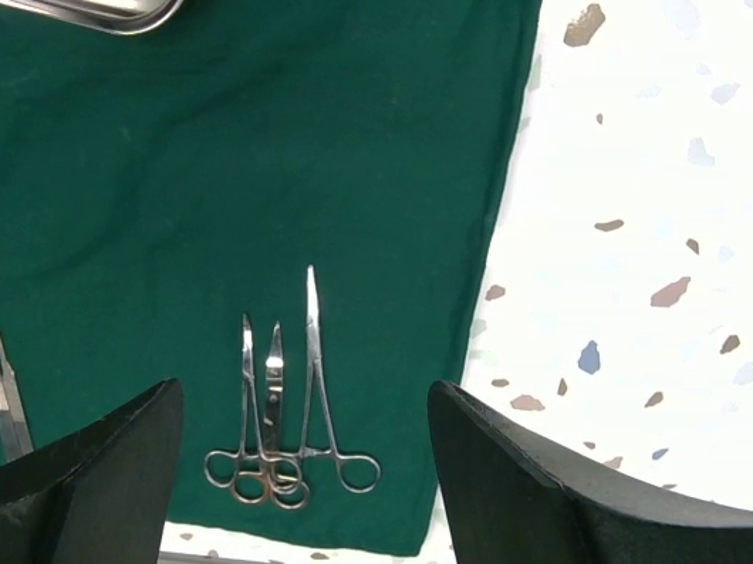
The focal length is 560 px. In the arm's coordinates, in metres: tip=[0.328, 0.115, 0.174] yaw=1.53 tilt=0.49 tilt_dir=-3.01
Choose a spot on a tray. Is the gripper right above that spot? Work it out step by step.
Tray: at (114, 3)
Going straight down, the gripper lands at: (335, 240)
Offset right in the image ≈ -0.100 m
Offset up in the image ≈ 0.111 m
Image right, in the arm's axes = (cos(yaw), sin(yaw)) = (cos(1.53), sin(1.53)) = (0.041, 0.999)
Image up, in the arm's axes = (-sin(yaw), cos(yaw)) = (-0.999, 0.041)
Move = offset right × image right + offset up × image up = -0.100 × (0.041, 0.999) + 0.111 × (-0.999, 0.041) = (-0.115, -0.095) m
New position = tip + move = (0.328, 0.115) + (-0.115, -0.095) = (0.213, 0.020) m
Length of the move = √((-0.115)² + (-0.095)²) = 0.149 m
Lined up (within 0.02 m)? 0.149 ≥ 0.02, so no
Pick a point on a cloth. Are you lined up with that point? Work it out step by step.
Cloth: at (97, 195)
Going straight down, the gripper lands at: (335, 240)
Offset right in the image ≈ -0.126 m
Offset up in the image ≈ 0.023 m
Image right, in the arm's axes = (cos(yaw), sin(yaw)) = (cos(1.53), sin(1.53)) = (0.041, 0.999)
Image up, in the arm's axes = (-sin(yaw), cos(yaw)) = (-0.999, 0.041)
Move = offset right × image right + offset up × image up = -0.126 × (0.041, 0.999) + 0.023 × (-0.999, 0.041) = (-0.028, -0.125) m
New position = tip + move = (0.328, 0.115) + (-0.028, -0.125) = (0.300, -0.010) m
Length of the move = √((-0.028)² + (-0.125)²) = 0.128 m
Lined up (within 0.02 m)? 0.128 ≥ 0.02, so no
